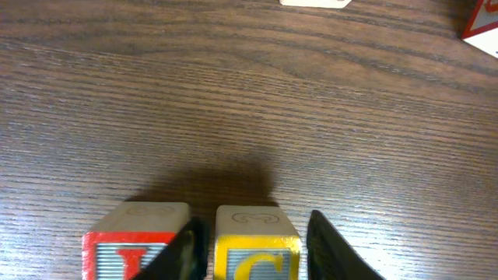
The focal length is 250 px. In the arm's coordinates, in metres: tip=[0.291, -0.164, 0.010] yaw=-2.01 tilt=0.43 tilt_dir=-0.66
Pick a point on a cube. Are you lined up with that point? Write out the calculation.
Cube: pixel (258, 241)
Spot straight below the gripper: (246, 229)
Gap right in the image ≈ 0.002 m
Gap up in the image ≈ 0.002 m
Image right, in the arm's axes = (cos(yaw), sin(yaw)) = (cos(-2.01), sin(-2.01)) = (-0.425, -0.905)
Image up, in the arm's axes = (-sin(yaw), cos(yaw)) = (0.905, -0.425)
Move = gap right · image right + gap up · image up = 0.002 · (-0.425, -0.905) + 0.002 · (0.905, -0.425) = (0.001, -0.003) m
New position = tip + move = (0.291, -0.164) + (0.001, -0.003) = (0.292, -0.167) m
Length of the move = √(0.001² + (-0.003)²) = 0.003 m
Lined up (within 0.02 m)? 0.003 < 0.02, so yes
